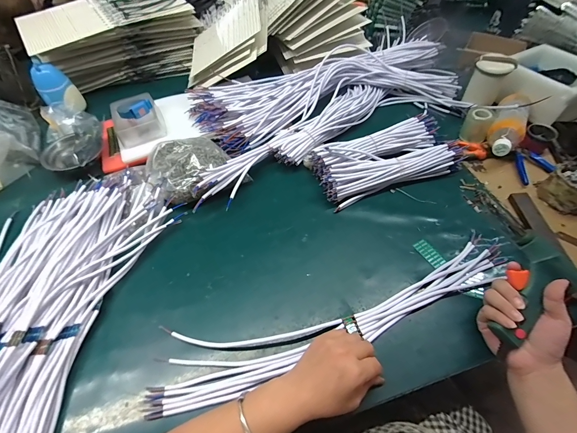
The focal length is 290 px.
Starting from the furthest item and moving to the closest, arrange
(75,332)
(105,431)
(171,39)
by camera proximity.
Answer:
(171,39)
(75,332)
(105,431)

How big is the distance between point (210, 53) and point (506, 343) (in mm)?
931

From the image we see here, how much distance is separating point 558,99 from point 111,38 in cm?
111.7

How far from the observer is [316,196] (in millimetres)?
602

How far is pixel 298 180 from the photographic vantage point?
629mm

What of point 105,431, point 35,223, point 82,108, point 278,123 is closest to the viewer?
point 105,431

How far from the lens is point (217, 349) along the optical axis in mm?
417

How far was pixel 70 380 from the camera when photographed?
395 millimetres

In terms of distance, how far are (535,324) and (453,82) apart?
0.63 metres

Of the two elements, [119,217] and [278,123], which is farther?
[278,123]

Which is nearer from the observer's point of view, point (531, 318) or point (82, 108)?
point (531, 318)

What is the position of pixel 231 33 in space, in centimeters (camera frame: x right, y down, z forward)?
(-15.9, -51.0, 79.7)

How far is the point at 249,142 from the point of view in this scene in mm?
686

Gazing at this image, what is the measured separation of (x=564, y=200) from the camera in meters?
0.54

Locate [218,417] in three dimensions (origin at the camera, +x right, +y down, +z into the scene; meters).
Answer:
(-0.079, 0.225, 0.319)

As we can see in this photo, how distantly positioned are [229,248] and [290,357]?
220 millimetres

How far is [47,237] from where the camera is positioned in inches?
19.98

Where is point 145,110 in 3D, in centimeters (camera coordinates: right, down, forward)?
(-33.6, -25.0, 67.0)

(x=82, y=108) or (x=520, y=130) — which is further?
(x=82, y=108)

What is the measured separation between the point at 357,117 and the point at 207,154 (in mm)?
385

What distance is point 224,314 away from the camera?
0.45m

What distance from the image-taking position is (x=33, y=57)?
707 millimetres

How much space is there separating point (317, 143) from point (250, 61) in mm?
294
